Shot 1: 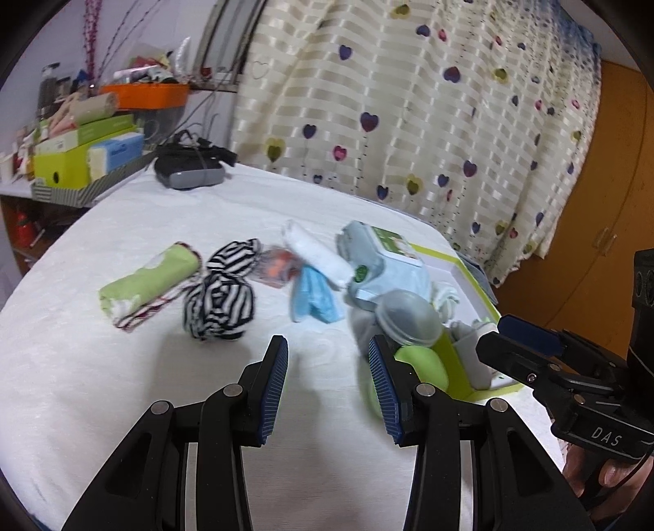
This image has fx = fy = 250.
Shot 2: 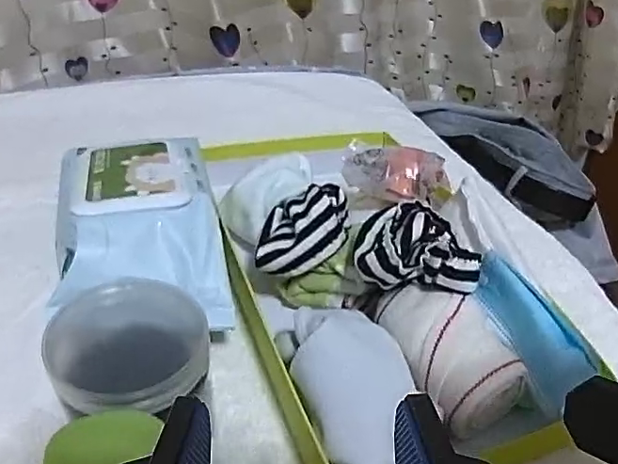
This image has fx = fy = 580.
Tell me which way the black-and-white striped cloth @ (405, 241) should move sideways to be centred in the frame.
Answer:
left
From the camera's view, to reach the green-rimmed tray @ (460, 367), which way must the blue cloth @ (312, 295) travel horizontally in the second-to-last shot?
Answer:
right
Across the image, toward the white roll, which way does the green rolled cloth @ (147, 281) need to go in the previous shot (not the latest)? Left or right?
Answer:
right
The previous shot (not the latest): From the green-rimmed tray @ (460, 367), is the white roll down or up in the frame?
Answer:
up
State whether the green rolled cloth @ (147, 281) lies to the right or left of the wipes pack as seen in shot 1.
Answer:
left
